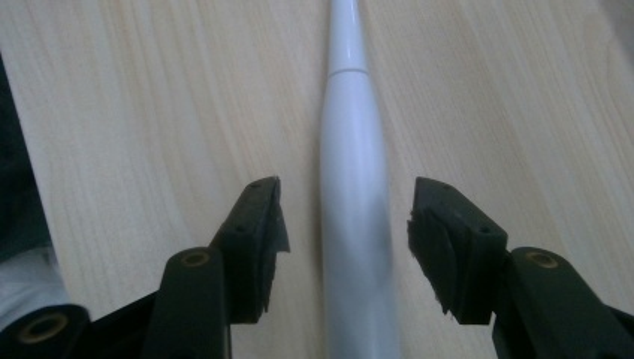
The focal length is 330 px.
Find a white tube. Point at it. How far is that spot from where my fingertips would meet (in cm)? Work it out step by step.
Where the fingertips would meet: at (342, 198), depth ≈ 11.2 cm
White tube: at (362, 328), depth ≈ 10.8 cm
Forward = object depth - fingertip depth = 10.8 - 11.2 = -0.4 cm
Right of the fingertips ≈ 0.7 cm
Down from the fingertips ≈ 4.3 cm
Total distance = sqrt(forward^2 + right^2 + down^2) = sqrt((-0.4)^2 + 0.7^2 + 4.3^2) = 4.4 cm
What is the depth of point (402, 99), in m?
0.138
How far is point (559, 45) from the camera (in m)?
0.144
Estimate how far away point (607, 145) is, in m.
0.140
